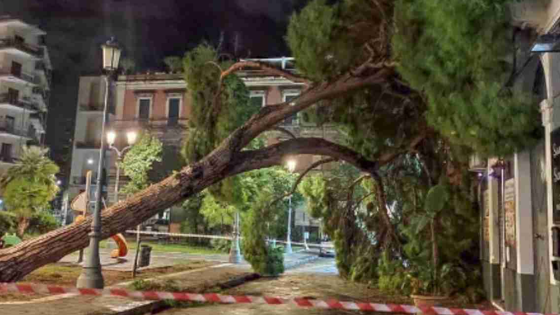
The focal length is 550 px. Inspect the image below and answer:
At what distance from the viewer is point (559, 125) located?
7338 millimetres

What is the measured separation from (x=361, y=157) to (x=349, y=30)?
326 cm

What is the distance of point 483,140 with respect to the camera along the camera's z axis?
321 inches

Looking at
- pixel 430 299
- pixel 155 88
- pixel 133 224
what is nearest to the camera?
pixel 430 299

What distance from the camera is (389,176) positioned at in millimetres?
16095

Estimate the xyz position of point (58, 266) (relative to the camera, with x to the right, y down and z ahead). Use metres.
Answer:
(-6.63, 3.26, 16.45)

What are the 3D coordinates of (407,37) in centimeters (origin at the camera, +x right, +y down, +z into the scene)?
(222, -208, 957)

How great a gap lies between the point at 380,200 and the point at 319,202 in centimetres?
239

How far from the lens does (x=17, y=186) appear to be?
23066 millimetres

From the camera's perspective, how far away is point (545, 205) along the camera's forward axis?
838cm

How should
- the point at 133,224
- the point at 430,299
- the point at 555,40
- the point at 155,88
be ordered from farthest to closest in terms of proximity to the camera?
the point at 155,88
the point at 133,224
the point at 430,299
the point at 555,40

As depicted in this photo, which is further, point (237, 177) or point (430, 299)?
point (237, 177)

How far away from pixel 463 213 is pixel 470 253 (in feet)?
4.15

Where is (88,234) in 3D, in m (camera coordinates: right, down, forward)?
(-4.01, 1.62, 11.54)

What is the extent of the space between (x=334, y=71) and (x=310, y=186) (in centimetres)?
526

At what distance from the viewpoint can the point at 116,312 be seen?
9.22 meters

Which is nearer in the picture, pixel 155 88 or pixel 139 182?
pixel 139 182

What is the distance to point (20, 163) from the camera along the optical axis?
24.8 m

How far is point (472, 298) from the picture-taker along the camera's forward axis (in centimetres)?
1297

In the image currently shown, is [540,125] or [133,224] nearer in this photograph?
[540,125]

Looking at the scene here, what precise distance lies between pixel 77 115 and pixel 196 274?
43423mm

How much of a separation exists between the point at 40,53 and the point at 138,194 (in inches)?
2058

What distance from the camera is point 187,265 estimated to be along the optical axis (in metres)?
19.3
